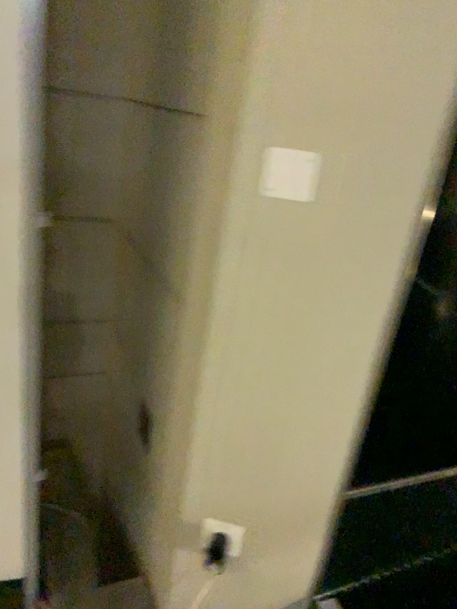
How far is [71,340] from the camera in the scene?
1734 millimetres

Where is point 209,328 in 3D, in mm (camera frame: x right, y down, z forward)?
(-36, 61, 1006)

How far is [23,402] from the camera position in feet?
3.70

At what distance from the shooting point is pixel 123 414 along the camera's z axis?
175cm

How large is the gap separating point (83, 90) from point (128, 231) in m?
0.40

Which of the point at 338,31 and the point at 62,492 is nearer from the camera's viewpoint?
the point at 338,31

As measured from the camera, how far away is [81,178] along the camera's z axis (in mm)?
1551

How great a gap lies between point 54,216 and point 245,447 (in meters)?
0.77

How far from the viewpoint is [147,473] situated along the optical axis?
1146mm

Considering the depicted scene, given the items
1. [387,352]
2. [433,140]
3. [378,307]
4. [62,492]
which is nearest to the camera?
[433,140]

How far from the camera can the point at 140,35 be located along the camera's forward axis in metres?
1.14

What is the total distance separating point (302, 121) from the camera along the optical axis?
0.85 m

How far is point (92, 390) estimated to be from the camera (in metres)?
1.81

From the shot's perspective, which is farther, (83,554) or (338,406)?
(83,554)

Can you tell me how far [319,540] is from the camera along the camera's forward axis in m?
1.21

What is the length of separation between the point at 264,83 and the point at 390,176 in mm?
270

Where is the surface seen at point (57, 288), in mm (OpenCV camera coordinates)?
(-549, -32, 1621)

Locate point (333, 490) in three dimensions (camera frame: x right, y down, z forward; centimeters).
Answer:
(24, 44, 115)

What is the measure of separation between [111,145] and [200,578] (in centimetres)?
115

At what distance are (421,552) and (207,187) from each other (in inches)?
46.0

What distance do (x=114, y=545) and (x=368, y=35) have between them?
145 cm

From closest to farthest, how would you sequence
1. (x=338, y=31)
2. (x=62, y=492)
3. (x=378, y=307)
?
1. (x=338, y=31)
2. (x=378, y=307)
3. (x=62, y=492)

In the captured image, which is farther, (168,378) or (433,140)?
(168,378)
